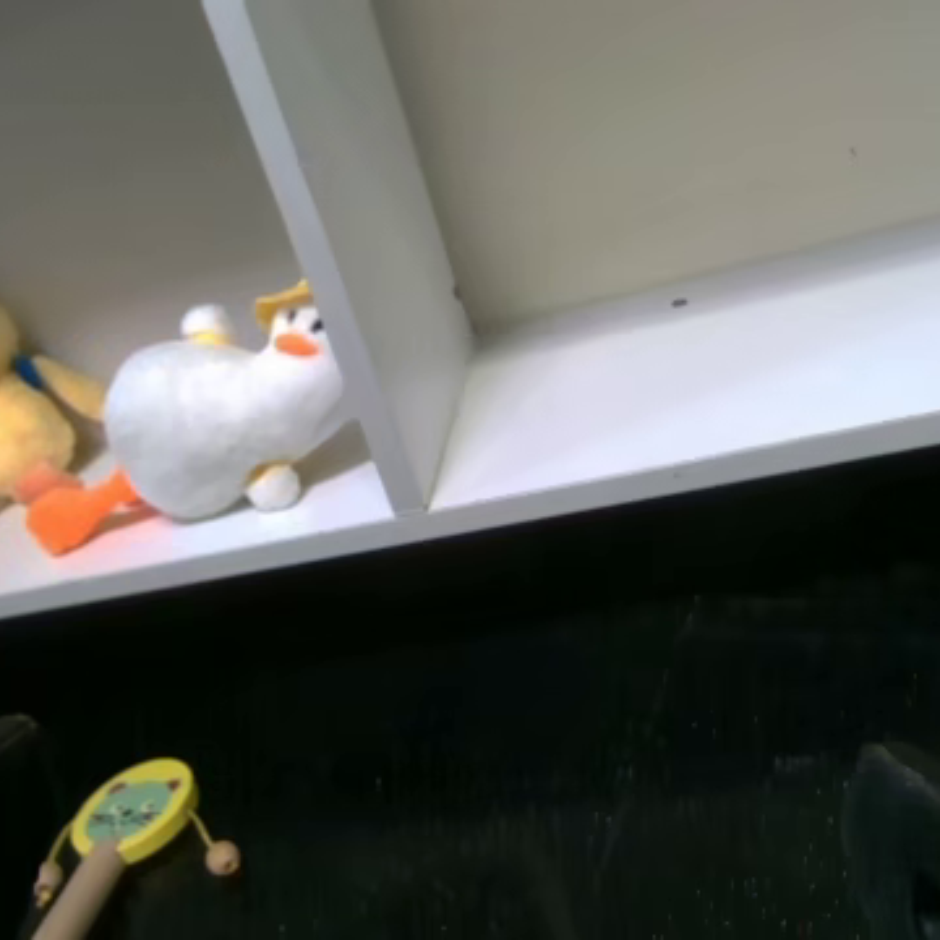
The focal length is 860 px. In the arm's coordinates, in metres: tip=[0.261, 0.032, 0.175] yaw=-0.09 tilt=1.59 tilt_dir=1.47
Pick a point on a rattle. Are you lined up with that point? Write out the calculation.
Rattle: pixel (126, 815)
Going straight down, the gripper lands: below the image
Gap right in the image ≈ -0.187 m
Gap up in the image ≈ 0.159 m
Image right, in the arm's axes = (cos(yaw), sin(yaw)) = (cos(-0.09), sin(-0.09)) = (0.996, -0.090)
Image up, in the arm's axes = (-sin(yaw), cos(yaw)) = (0.090, 0.996)
Move = gap right · image right + gap up · image up = -0.187 · (0.996, -0.090) + 0.159 · (0.090, 0.996) = (-0.172, 0.175) m
Goal = tip + move = (0.261, 0.032) + (-0.172, 0.175) = (0.089, 0.207) m
Length of the move = √((-0.172)² + 0.175²) = 0.245 m
Lined up (within 0.02 m)? 0.245 ≥ 0.02, so no
